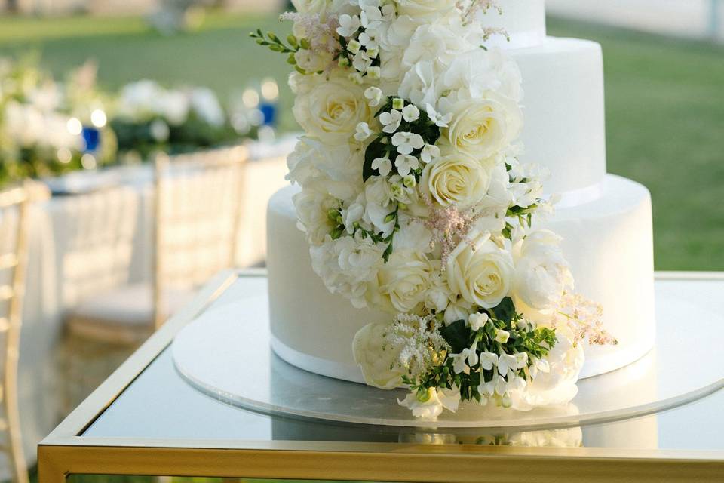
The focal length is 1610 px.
Operator: With the gripper opened to 6 cm, will the pink astilbe sprig at [447, 226] fit between the fingers?
A. No
B. Yes
Robot: B
Operator: Measure the width of the white rose at [483, 125] from the image.
A. 6 cm
B. 9 cm
Robot: A
Operator: How long would a straight line from the white fondant cake at [587, 250] to the white rose at [483, 125] be?
A. 12 cm
B. 34 cm
C. 20 cm
D. 7 cm
Robot: C
